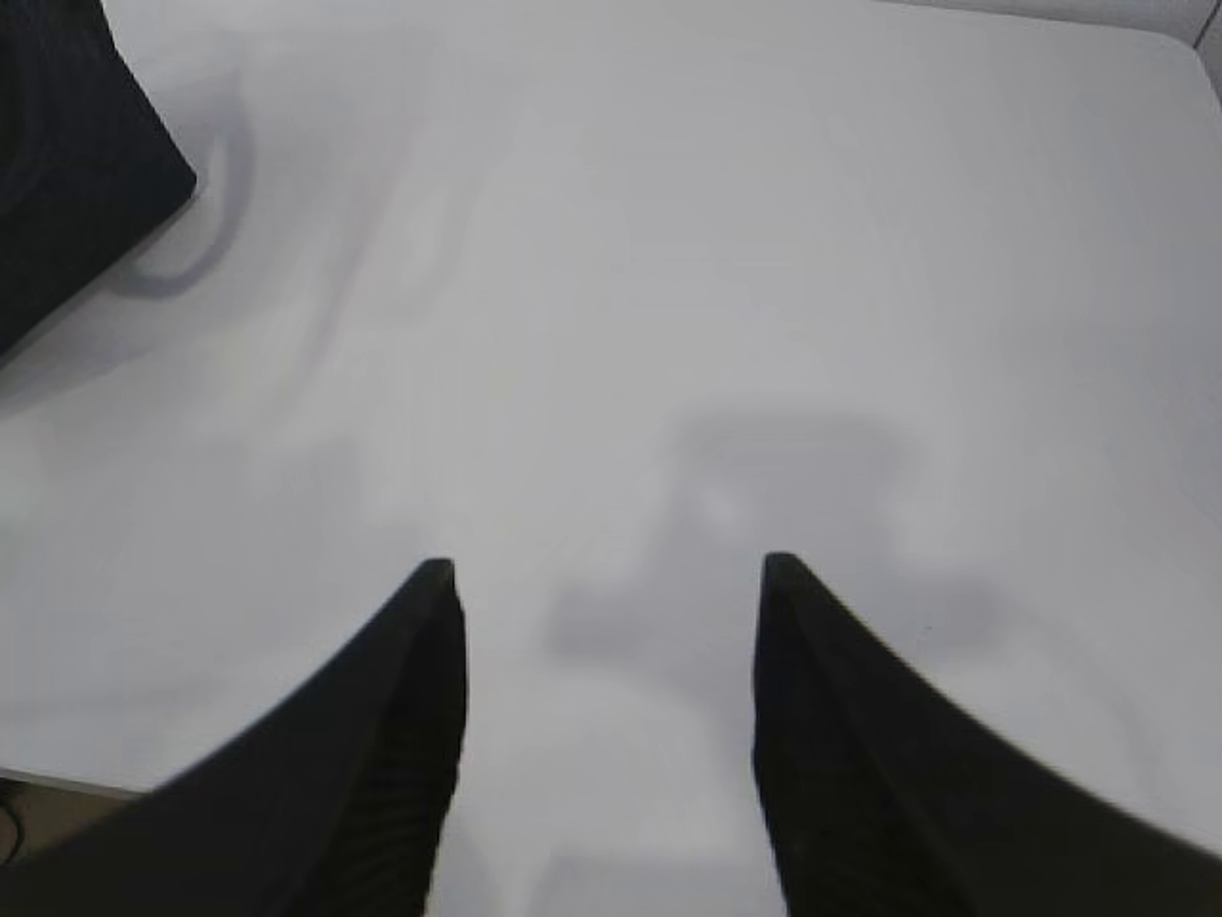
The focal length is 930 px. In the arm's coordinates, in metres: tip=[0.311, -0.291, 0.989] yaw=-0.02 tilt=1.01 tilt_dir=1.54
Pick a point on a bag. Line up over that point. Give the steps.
Bag: pixel (96, 172)
Spot straight below the gripper: (578, 884)
Gap right in the picture ≈ -0.231 m
Gap up in the picture ≈ 0.305 m
Picture right, in the arm's axes = (cos(yaw), sin(yaw)) = (cos(-0.02), sin(-0.02)) = (1.000, -0.020)
Picture up, in the arm's axes = (-sin(yaw), cos(yaw)) = (0.020, 1.000)
Move = gap right × picture right + gap up × picture up = -0.231 × (1.000, -0.020) + 0.305 × (0.020, 1.000) = (-0.225, 0.310) m
Goal = tip + move = (0.311, -0.291) + (-0.225, 0.310) = (0.086, 0.019) m
Distance to move = √((-0.225)² + 0.310²) = 0.383 m
Lined up before moving (within 0.02 m)? 0.383 ≥ 0.02, so no
